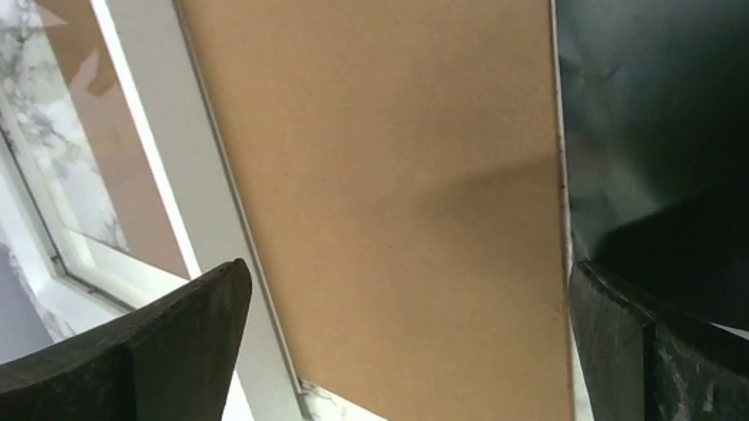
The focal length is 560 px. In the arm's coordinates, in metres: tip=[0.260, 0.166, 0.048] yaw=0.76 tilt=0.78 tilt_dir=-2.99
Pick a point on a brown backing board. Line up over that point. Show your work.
Brown backing board: pixel (364, 0)
Where the gripper would land: (476, 227)
Error right in the image ≈ -0.038 m
Error up in the image ≈ 0.064 m
Image right, in the arm's axes = (cos(yaw), sin(yaw)) = (cos(0.76), sin(0.76)) = (0.725, 0.689)
Image up, in the arm's axes = (-sin(yaw), cos(yaw)) = (-0.689, 0.725)
Move = error right × image right + error up × image up = -0.038 × (0.725, 0.689) + 0.064 × (-0.689, 0.725) = (-0.072, 0.020) m
Target = tip + move = (0.260, 0.166) + (-0.072, 0.020) = (0.188, 0.186) m
Distance to move = √((-0.072)² + 0.020²) = 0.075 m
Lined up before the move (within 0.02 m)? 0.075 ≥ 0.02, so no
